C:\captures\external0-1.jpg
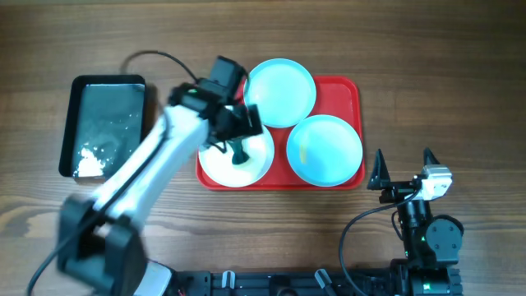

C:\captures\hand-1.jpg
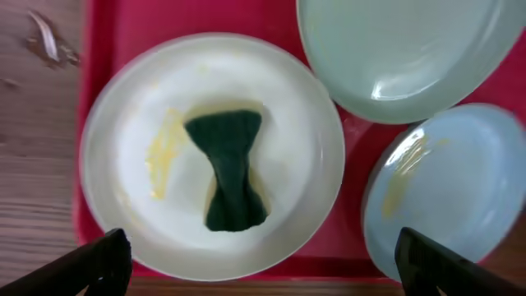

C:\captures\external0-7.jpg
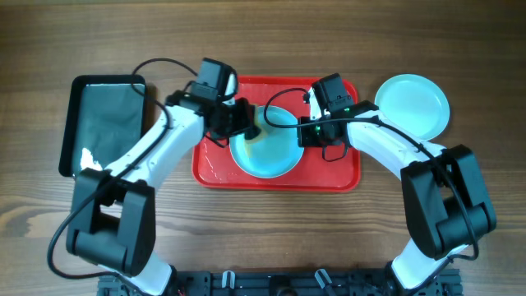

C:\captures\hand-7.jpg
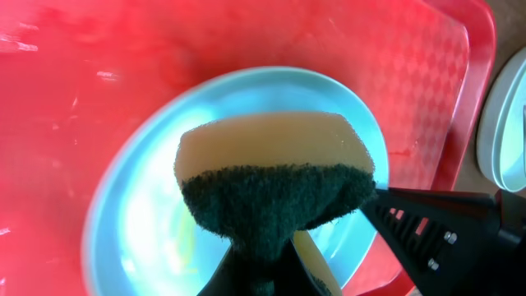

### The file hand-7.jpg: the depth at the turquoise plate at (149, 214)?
139 mm.

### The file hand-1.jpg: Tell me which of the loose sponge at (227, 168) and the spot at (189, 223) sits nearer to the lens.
Pretty sure it's the loose sponge at (227, 168).

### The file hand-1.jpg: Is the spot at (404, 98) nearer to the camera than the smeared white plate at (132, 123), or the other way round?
It's the smeared white plate at (132, 123).

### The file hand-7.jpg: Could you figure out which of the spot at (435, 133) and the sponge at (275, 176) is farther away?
That would be the spot at (435, 133).

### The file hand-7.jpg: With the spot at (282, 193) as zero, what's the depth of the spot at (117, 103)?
The spot at (117, 103) is 66 mm farther back.

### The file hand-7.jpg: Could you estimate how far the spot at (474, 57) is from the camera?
I'd estimate 256 mm.

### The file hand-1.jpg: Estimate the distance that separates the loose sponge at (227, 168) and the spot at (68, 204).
Around 122 mm, point to point.

